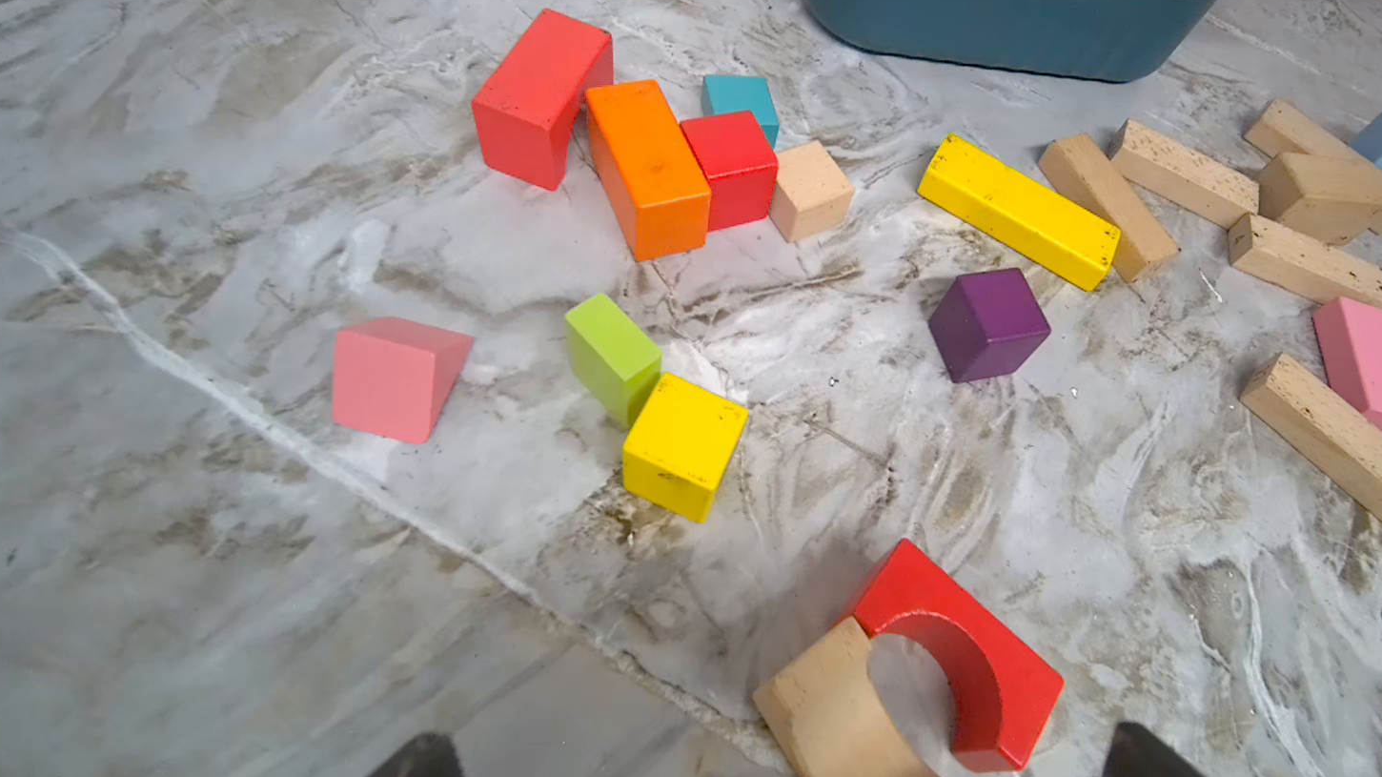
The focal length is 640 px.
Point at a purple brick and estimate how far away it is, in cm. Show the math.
Location: (988, 325)
Endpoints: (937, 345), (1036, 302)
Apparent span = √((1036 - 937)² + (345 - 302)²) = 108 px
Physical span ≈ 3.9 cm
Distance from the camera = focal length × physical span / apparent span = 640 × 3.9 / 108 = 23.1 cm
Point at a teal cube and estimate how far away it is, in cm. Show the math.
Location: (721, 92)
Endpoints: (703, 81), (777, 116)
Apparent span = √((777 - 703)² + (116 - 81)²) = 82 px
Physical span ≈ 3.5 cm
Distance from the camera = focal length × physical span / apparent span = 640 × 3.5 / 82 = 27.3 cm
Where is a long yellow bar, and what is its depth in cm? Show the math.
Location: (976, 187)
Endpoints: (931, 161), (1110, 264)
Apparent span = √((1110 - 931)² + (264 - 161)²) = 207 px
Physical span ≈ 8.9 cm
Distance from the camera = focal length × physical span / apparent span = 640 × 8.9 / 207 = 27.5 cm
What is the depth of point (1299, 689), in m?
0.22
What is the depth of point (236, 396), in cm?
19.5
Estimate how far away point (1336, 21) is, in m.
0.47
